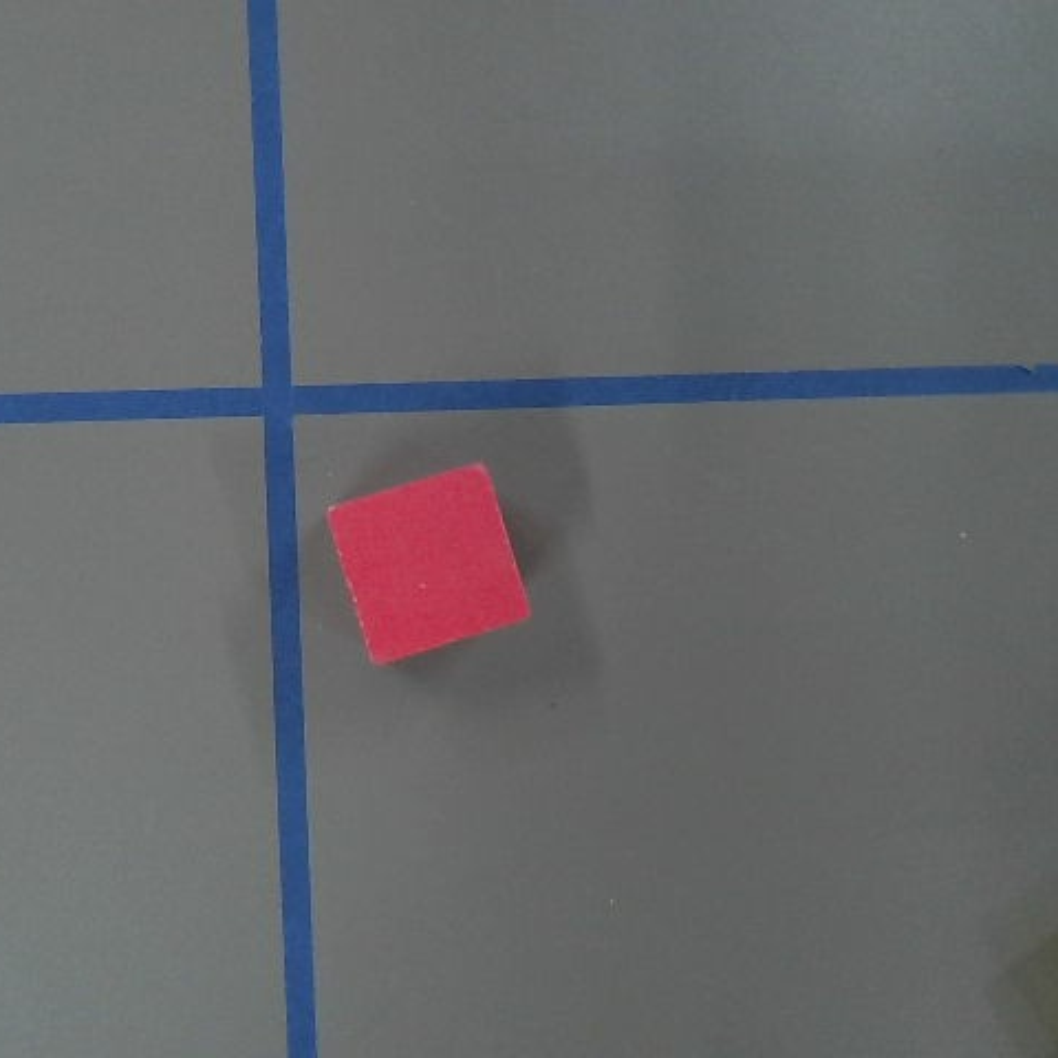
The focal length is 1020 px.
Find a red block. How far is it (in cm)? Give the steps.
Pixel: (424, 545)
Edges: (348, 587), (508, 538)
Apparent span = √((508 - 348)² + (587 - 538)²) = 167 px
True span ≈ 4.9 cm
Distance = focal length × true span / apparent span = 1020 × 4.9 / 167 = 29.9 cm
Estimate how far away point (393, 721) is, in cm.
35.2
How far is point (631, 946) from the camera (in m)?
0.358
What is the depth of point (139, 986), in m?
0.348
